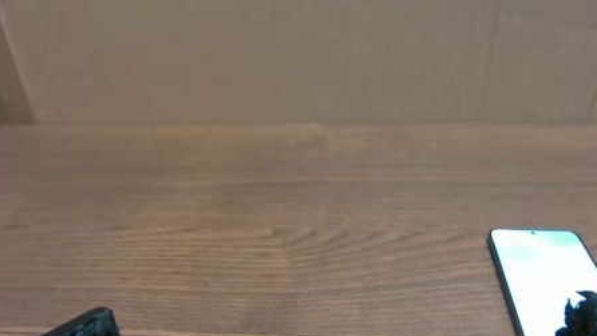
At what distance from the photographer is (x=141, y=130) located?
651mm

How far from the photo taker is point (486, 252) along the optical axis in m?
0.36

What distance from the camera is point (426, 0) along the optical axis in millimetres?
537

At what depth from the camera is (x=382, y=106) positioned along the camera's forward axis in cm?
60.7

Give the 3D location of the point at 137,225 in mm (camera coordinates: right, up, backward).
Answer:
(-156, -56, -434)

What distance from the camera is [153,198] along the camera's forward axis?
1.570ft

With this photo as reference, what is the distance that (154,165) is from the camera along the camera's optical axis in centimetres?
54.6

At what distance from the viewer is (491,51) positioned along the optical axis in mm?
552

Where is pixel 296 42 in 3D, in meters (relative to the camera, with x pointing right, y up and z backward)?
(-0.002, 0.167, -0.584)

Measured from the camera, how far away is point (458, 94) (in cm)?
58.4

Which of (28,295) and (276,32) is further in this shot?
(276,32)

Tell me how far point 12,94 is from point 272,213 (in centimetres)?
49.5

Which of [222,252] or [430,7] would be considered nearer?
[222,252]

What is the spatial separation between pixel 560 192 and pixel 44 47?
2.259 feet

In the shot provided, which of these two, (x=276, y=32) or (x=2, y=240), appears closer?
(x=2, y=240)

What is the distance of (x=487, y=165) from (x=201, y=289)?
13.37 inches

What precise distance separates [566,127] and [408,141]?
21.8 cm
